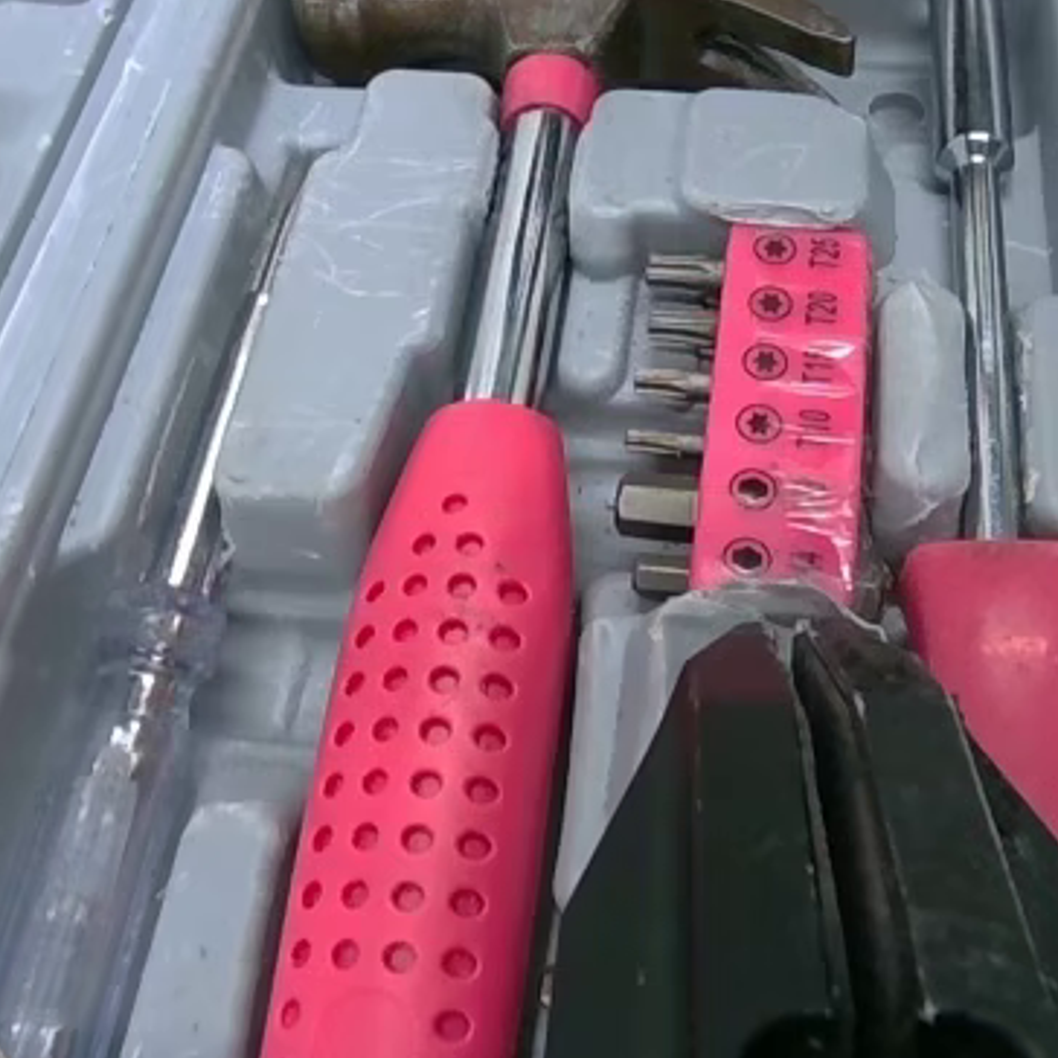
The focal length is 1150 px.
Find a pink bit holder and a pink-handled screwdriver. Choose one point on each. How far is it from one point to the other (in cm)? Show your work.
Pink bit holder: pixel (774, 402), depth ~ 11.6 cm
Pink-handled screwdriver: pixel (1007, 635), depth ~ 10.1 cm
Difference in the image plane ~ 3.0 cm
Depth difference = 11.6 - 10.1 = 1.5 cm
Total distance = sqrt(difference in the image plane**2 + depth difference**2) = sqrt(3.0**2 + 1.5**2) = 3.4 cm
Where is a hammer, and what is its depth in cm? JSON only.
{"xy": [469, 722], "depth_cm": 9.8}
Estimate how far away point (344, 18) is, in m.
0.146
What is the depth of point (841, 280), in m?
0.123
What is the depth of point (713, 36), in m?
0.143
